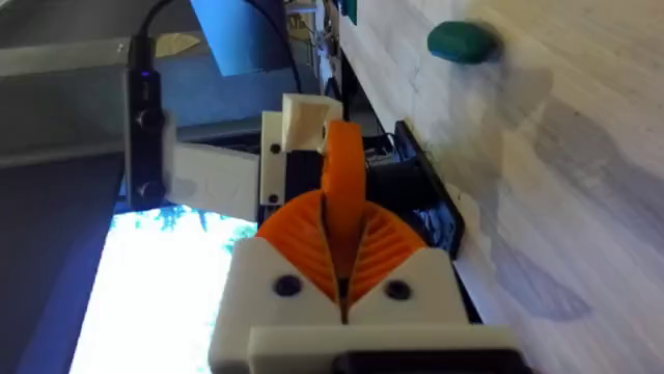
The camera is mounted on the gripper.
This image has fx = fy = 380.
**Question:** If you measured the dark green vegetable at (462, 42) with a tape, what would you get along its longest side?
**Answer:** I'd guess 6.4 cm.

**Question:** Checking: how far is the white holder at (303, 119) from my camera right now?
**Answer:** Roughly 27.5 cm.

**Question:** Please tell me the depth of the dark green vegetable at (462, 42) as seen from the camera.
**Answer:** The dark green vegetable at (462, 42) sits about 29.6 cm away.

